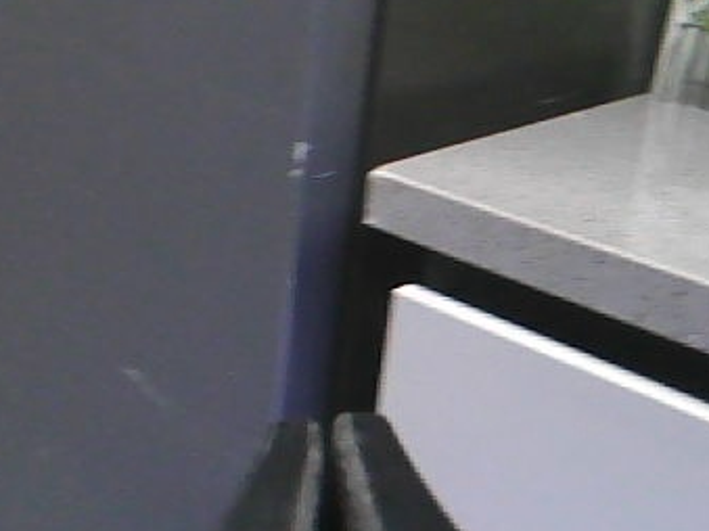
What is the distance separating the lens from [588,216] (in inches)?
25.90

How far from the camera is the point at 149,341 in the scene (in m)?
0.912

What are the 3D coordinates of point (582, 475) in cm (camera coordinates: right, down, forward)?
(13.8, 12.7, 63.6)

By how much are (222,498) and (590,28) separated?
58.6 centimetres

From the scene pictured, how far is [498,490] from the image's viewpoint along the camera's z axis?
676 mm

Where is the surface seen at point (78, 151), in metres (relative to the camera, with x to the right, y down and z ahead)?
(-0.251, -0.104, 0.928)

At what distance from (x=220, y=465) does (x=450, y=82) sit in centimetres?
37.9

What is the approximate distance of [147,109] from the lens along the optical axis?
0.856 metres

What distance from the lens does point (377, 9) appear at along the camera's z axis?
76.3cm

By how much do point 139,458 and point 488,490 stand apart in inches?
15.60

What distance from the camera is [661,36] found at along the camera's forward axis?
115.4cm

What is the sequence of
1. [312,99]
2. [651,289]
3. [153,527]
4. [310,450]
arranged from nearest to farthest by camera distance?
[310,450] < [651,289] < [312,99] < [153,527]

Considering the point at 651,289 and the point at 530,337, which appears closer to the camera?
the point at 651,289

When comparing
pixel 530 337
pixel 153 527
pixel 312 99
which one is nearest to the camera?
pixel 530 337

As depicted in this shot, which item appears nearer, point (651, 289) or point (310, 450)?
point (310, 450)

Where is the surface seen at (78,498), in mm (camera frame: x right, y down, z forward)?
(-275, 232, 1035)

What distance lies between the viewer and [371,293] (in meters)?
0.813

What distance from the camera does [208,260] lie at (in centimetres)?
84.2

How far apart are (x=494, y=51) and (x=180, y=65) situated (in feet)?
0.929

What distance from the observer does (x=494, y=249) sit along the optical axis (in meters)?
0.656

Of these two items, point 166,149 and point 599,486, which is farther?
point 166,149

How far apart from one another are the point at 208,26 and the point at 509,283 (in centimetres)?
31.6

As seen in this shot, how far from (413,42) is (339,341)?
0.245 meters
